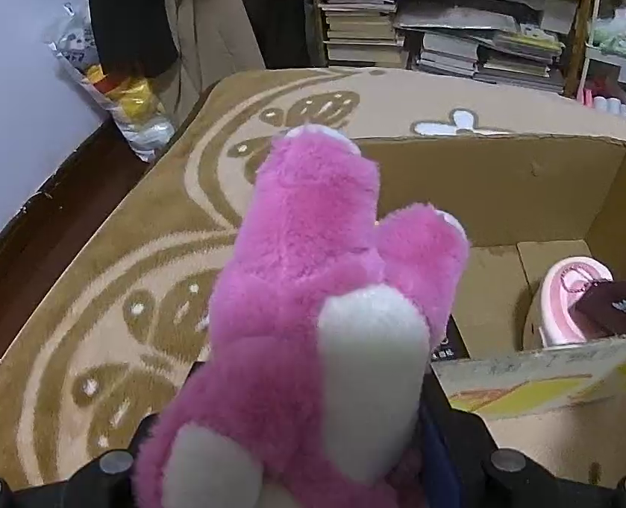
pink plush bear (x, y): (318, 334)
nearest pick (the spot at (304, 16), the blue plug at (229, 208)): No blue plug in this image
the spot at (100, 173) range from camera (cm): 124.5
